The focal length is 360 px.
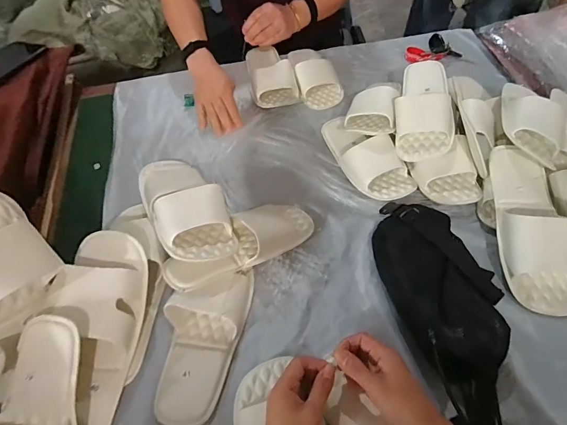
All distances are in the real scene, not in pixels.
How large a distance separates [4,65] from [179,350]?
65.3 cm

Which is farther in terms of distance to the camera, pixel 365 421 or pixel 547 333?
pixel 547 333

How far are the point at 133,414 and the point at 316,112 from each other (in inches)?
23.28

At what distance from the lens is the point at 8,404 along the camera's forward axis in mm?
468

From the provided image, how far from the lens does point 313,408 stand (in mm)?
374

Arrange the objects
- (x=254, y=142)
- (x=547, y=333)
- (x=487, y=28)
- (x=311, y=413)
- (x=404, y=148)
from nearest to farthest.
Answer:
(x=311, y=413)
(x=547, y=333)
(x=404, y=148)
(x=254, y=142)
(x=487, y=28)

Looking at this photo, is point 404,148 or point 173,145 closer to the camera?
point 404,148

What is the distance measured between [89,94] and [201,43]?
0.300m

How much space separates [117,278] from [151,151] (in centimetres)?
31.9

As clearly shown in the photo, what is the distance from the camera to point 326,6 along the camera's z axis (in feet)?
2.816

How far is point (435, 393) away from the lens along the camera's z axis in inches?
17.62

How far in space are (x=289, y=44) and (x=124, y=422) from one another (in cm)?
112.4

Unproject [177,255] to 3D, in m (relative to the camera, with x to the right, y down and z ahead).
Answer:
(-0.137, 0.057, 0.519)

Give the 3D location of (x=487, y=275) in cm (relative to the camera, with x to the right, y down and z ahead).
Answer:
(29.0, 8.9, 48.2)

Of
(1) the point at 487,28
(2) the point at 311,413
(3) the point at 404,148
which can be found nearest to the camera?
(2) the point at 311,413

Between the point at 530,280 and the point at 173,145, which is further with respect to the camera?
the point at 173,145

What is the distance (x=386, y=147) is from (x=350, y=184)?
9.3 cm

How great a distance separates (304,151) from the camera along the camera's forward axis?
0.698 meters

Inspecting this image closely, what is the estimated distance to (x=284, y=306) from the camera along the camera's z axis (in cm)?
54.2

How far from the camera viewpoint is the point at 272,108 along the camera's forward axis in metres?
0.772

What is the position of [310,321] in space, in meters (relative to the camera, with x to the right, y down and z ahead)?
(0.043, 0.156, 0.527)

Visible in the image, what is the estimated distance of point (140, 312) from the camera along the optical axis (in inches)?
20.36

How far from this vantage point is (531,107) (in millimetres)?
559
